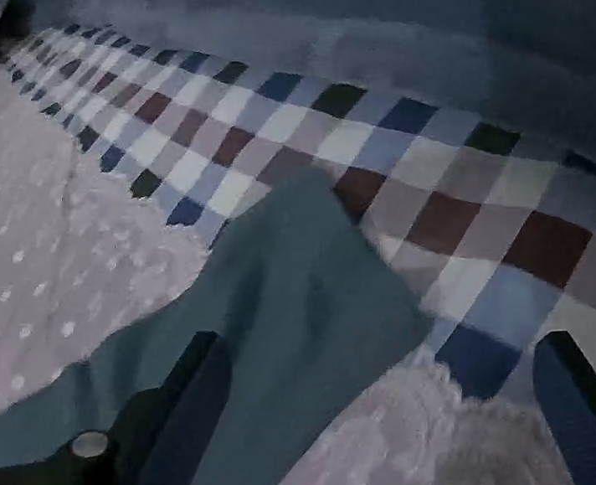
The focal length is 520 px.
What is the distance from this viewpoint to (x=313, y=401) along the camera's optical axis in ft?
0.586

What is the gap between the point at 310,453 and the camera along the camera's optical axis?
163 millimetres

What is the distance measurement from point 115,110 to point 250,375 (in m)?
0.265

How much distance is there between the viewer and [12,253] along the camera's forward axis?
317mm

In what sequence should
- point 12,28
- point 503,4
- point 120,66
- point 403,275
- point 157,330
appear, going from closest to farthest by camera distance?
point 503,4 → point 403,275 → point 157,330 → point 120,66 → point 12,28

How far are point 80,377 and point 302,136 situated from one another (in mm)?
170

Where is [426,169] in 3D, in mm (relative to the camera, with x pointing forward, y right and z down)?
(216, 55, -31)

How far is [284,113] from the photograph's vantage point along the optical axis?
28.7cm

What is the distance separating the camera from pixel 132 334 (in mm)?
246

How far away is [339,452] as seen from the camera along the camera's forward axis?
0.521ft

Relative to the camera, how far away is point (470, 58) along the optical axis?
0.535 feet

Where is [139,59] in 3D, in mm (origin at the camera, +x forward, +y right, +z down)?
(410, -140, -153)

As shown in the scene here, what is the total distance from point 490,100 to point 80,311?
0.231 metres

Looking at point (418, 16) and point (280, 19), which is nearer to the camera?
point (418, 16)

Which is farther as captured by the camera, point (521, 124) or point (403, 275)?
point (403, 275)

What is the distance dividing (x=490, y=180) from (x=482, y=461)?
0.360ft

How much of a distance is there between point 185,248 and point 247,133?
7.6 centimetres

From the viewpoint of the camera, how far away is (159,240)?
279mm

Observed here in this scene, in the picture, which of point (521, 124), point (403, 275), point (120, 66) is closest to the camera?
point (521, 124)

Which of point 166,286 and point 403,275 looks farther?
point 166,286

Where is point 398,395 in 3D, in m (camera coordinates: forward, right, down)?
(0.163, 0.032, 0.051)

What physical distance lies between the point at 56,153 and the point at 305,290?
27.0 cm

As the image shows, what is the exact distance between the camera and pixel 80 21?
53.2 centimetres
